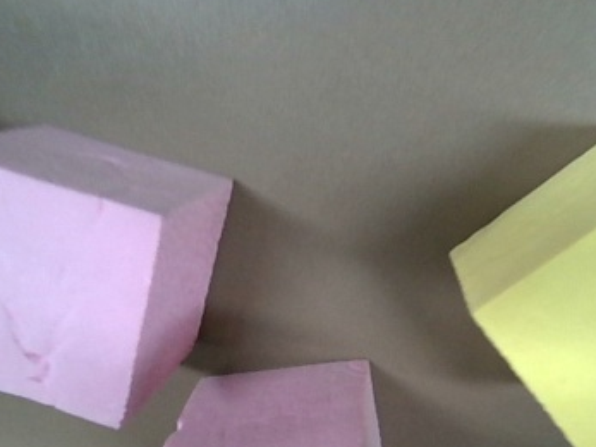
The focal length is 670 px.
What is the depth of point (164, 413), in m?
0.242
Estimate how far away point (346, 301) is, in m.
0.221
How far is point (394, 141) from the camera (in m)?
0.202
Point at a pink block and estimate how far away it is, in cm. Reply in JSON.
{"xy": [60, 248], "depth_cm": 15.9}
